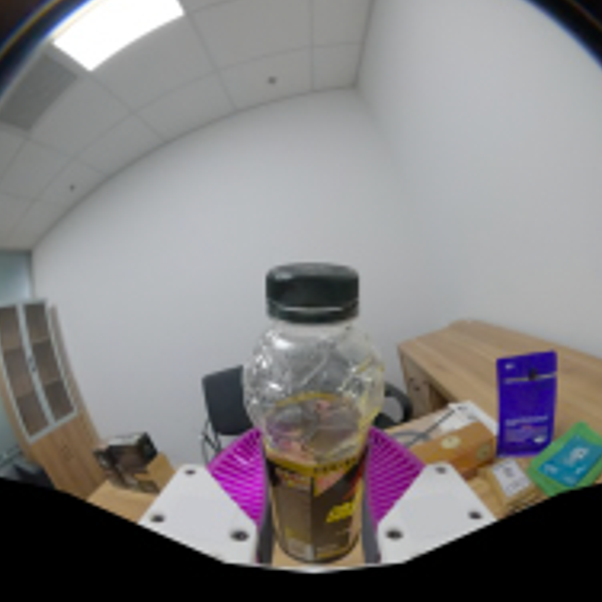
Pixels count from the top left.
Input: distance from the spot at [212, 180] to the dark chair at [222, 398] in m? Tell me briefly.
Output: roughly 1.43 m
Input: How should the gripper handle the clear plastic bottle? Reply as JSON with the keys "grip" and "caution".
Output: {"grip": "gentle but secure, around the body", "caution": "avoid squeezing hard, as the thin plastic can dent"}
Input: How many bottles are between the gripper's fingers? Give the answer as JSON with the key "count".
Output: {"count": 1}
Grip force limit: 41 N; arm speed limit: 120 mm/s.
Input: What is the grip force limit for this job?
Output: 41 N
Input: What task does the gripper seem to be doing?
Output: It seems to be gripping a plastic bottle, perhaps to pick it up or move it.
